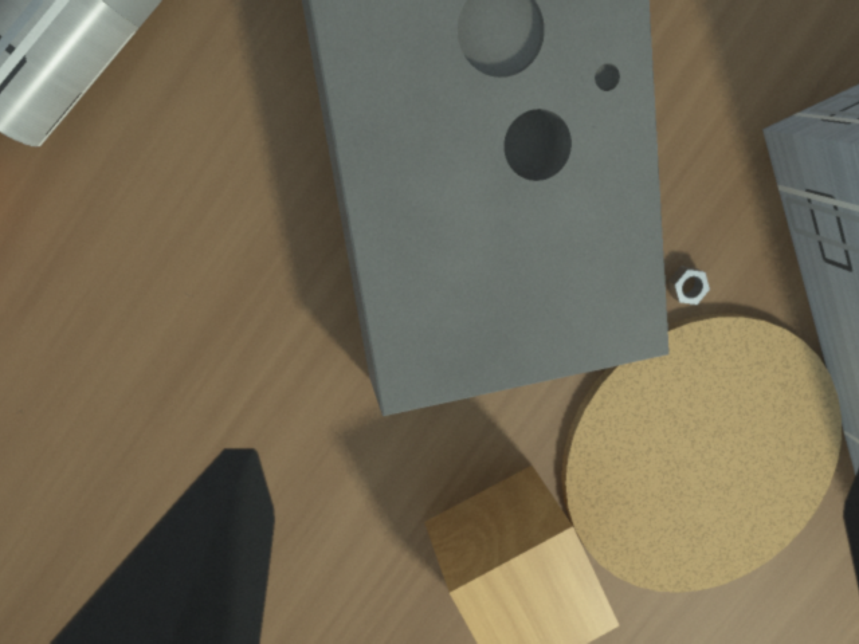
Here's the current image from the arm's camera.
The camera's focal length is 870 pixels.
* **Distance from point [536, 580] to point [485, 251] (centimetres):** 9
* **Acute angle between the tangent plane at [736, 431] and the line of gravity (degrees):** 90
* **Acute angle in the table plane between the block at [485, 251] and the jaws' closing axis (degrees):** 84
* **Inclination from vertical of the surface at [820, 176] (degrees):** 0
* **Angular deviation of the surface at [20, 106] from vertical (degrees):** 58
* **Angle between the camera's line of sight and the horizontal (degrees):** 70
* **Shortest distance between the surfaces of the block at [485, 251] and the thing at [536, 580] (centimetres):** 4
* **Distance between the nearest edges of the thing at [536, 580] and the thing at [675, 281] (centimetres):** 6
